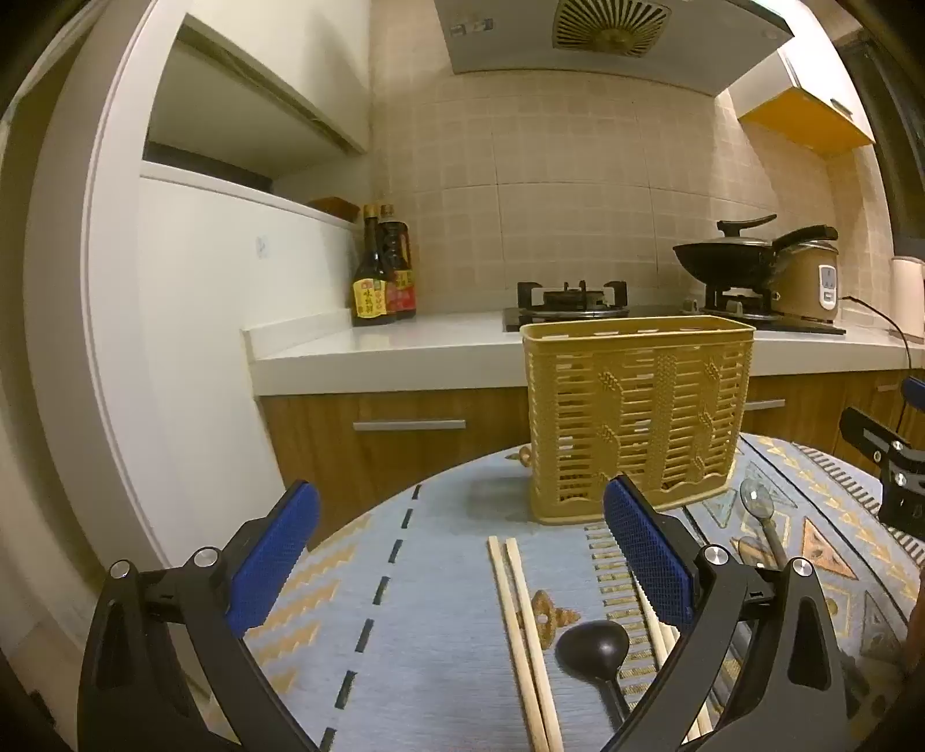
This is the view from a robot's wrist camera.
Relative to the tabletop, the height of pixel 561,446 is 0.069 metres.
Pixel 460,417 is 0.028 metres above the tabletop.
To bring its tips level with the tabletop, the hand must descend 0.118 metres.
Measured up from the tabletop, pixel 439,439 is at 0.000 metres.
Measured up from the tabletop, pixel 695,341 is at 0.140 metres.
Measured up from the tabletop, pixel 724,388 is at 0.102 metres.
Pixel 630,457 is 0.056 metres above the tabletop.
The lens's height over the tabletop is 0.188 metres.
